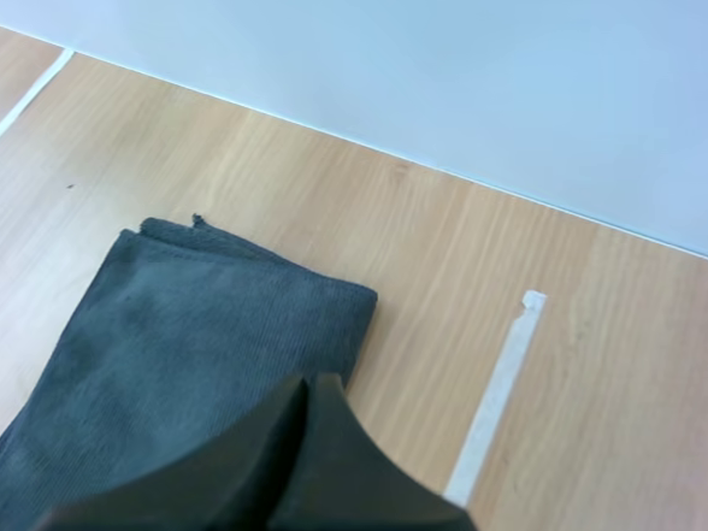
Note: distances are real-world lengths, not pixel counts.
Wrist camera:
Question: Between the point at <505, 384> and the point at <19, 434>, what's the distance?
Answer: 0.273 m.

Question: Looking at this photo, what's the depth of the point at <690, 424>?
Answer: 0.232 m.

Question: Length of the straight line joining the point at <147, 310> and the point at <608, 201>?
Answer: 0.281 m.

Question: In three-dimensional space, how far apart are the point at <690, 424> and the point at <677, 456>?
Answer: 0.018 m.

Question: What depth would a depth sensor at the camera report for the point at <505, 384>?
Answer: 0.254 m.

Question: the point at <147, 310> further than 0.47 m from cam
Answer: No.

